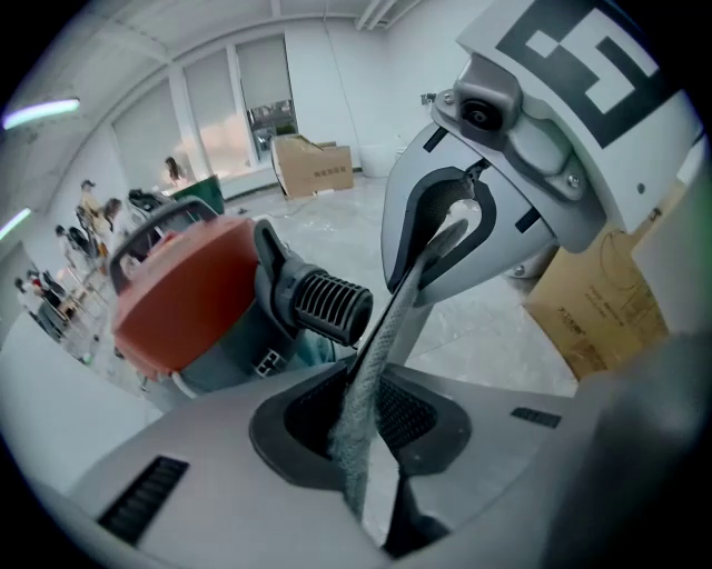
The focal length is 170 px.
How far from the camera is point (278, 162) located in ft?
4.693

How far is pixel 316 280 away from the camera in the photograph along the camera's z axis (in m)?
0.127

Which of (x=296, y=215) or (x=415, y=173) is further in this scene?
(x=296, y=215)

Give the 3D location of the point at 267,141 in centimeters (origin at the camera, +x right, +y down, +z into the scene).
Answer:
(-144.7, -230.9, 210.0)

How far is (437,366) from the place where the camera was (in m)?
0.438

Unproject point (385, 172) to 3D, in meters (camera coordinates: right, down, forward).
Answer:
(0.440, -1.602, 2.199)

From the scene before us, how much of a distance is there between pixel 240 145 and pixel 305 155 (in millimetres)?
1670

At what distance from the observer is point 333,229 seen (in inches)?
42.02

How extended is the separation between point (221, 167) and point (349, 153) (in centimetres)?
226.3

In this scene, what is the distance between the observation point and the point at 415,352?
0.479 m

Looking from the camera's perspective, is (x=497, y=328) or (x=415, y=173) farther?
(x=497, y=328)

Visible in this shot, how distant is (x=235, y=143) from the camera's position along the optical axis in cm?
189.5

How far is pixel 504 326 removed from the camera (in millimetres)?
482

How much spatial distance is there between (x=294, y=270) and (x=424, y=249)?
10.3cm

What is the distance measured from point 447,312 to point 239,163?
3.445 metres

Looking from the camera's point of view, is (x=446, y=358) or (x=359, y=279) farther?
(x=359, y=279)

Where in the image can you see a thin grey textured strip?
(384,333)

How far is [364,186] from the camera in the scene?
6.126 ft
